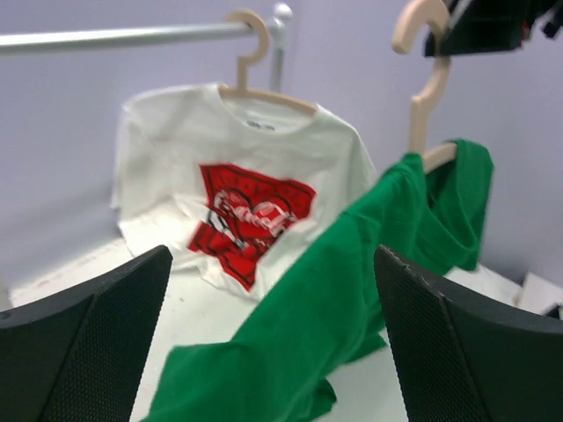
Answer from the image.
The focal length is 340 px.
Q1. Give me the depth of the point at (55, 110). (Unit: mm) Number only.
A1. 532

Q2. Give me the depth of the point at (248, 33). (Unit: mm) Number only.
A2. 513

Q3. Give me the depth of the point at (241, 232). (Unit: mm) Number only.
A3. 702

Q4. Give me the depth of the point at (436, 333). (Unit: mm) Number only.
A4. 92

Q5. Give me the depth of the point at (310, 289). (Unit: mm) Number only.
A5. 203

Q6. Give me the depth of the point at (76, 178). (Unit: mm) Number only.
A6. 612

